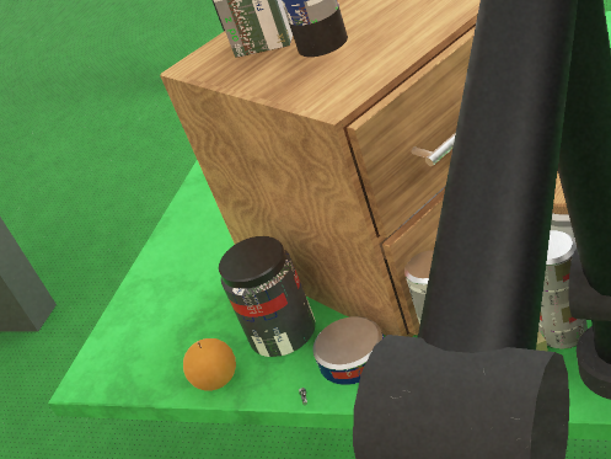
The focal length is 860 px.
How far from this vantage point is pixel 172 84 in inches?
41.68

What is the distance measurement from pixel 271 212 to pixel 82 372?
348 mm

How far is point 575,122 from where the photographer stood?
2.076ft

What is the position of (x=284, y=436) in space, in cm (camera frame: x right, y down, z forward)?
(-4.5, 44.9, 186.7)

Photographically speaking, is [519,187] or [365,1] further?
[365,1]

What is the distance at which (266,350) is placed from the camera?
1068 millimetres

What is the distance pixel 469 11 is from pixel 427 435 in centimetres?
69.6

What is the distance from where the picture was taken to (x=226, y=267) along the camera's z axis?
103.0 centimetres

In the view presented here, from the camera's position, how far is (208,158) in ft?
3.66

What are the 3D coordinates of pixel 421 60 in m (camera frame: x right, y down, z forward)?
(0.121, -0.176, 0.909)

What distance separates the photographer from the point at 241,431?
6.281 ft

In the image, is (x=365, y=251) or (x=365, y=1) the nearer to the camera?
(x=365, y=251)

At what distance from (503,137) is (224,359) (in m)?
0.67

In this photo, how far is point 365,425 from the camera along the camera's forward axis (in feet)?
1.22

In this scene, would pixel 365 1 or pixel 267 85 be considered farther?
pixel 365 1

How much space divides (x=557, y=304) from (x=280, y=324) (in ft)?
1.07

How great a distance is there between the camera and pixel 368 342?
3.289 feet
